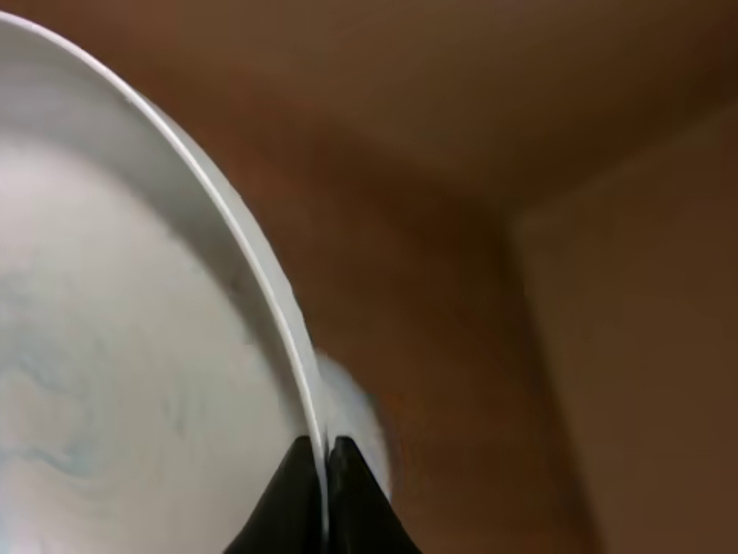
depth reading for the surface at (521, 156):
72.4 cm
d(the white plate at (66, 308), the surface at (46, 410)):
2.8 cm
nearest pick (the surface at (43, 51), the surface at (69, 363)):
the surface at (43, 51)
farther one between the surface at (57, 314) and the surface at (389, 379):
the surface at (389, 379)
nearer item, the surface at (432, 302) vs the surface at (46, 410):
the surface at (46, 410)
viewer distance to the white plate at (66, 308):
11.8 cm
the surface at (389, 379) → the surface at (69, 363) length:
40.0 cm
